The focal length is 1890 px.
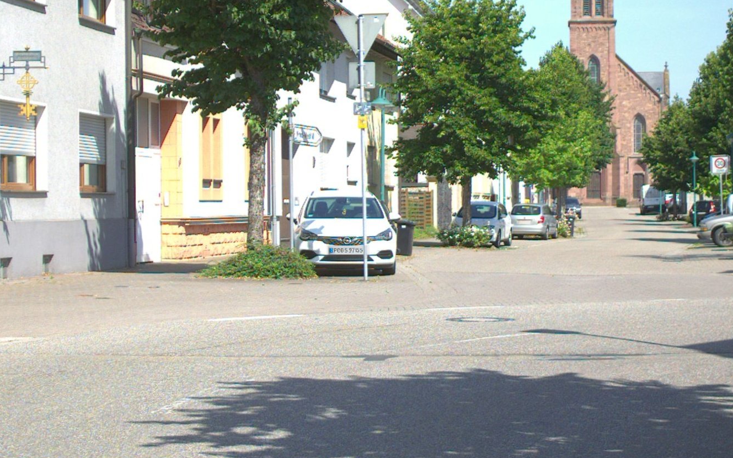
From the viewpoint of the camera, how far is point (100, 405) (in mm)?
13324

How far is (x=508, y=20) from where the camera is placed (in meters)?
61.4

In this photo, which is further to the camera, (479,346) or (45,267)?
(45,267)

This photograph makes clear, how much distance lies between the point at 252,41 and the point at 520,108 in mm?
30869

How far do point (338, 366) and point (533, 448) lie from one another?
5.19 metres

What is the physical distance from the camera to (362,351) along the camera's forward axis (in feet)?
57.7

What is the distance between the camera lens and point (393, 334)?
63.6ft

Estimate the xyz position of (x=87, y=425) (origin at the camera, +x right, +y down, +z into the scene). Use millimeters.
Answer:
(-1818, 1274, 12306)

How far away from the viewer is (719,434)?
38.7 feet

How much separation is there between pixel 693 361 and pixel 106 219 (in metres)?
18.7

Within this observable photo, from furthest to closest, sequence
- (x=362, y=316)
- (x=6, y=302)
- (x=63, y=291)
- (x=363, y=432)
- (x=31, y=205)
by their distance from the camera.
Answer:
1. (x=31, y=205)
2. (x=63, y=291)
3. (x=6, y=302)
4. (x=362, y=316)
5. (x=363, y=432)

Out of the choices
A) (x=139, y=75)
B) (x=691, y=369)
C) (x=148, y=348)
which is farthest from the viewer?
(x=139, y=75)

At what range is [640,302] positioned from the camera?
24781mm

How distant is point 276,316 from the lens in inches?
860

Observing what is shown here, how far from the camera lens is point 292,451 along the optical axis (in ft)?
36.4

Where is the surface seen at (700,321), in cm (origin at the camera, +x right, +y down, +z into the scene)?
(373, 102, 2120)

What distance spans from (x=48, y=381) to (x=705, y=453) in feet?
19.7

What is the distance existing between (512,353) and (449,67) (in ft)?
146

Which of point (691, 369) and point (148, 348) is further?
point (148, 348)

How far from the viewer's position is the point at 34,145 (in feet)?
99.7

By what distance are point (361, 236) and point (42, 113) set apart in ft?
21.5

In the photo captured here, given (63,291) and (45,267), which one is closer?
(63,291)

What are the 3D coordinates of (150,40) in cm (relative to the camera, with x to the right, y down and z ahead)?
(-416, -361, 3630)
